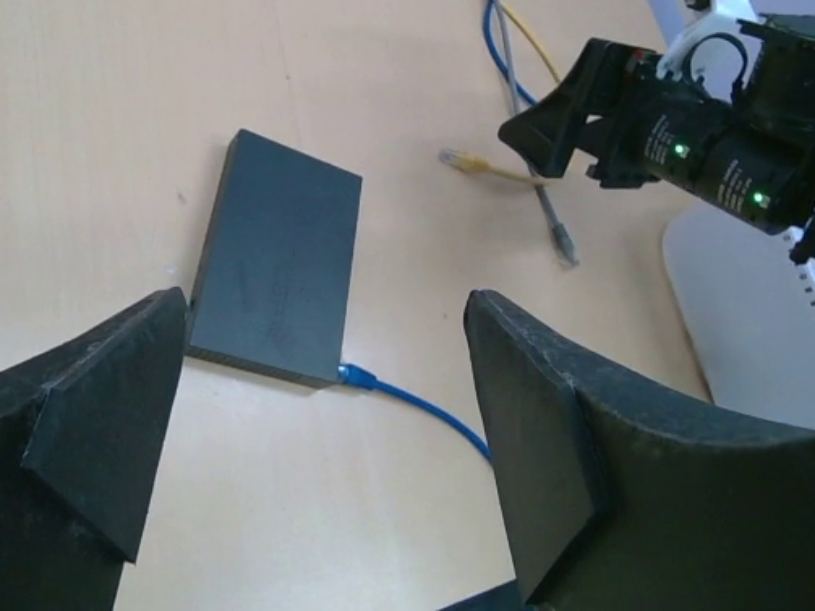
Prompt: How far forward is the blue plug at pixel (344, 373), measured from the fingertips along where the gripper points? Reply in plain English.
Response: Depth-wise, along the approach, the blue plug at pixel (344, 373) lies in front of the fingers by 109 mm.

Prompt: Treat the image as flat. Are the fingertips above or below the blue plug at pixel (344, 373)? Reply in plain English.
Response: The fingertips appear above the blue plug at pixel (344, 373) in the image.

